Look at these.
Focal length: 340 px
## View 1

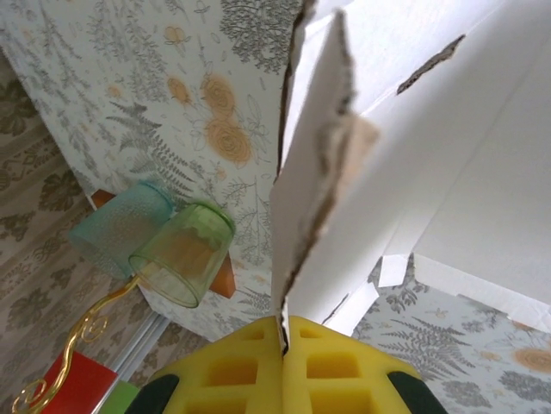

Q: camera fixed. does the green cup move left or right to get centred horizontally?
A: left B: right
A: B
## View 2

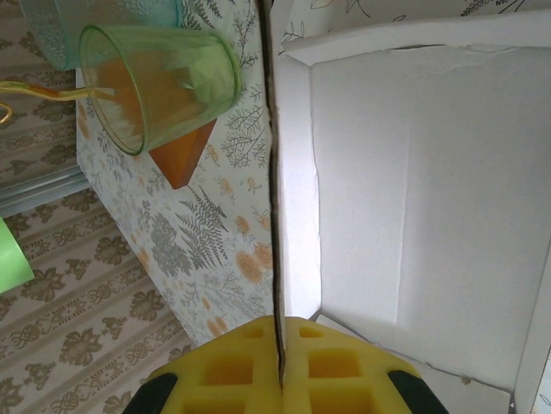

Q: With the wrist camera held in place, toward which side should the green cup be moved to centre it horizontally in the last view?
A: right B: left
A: A
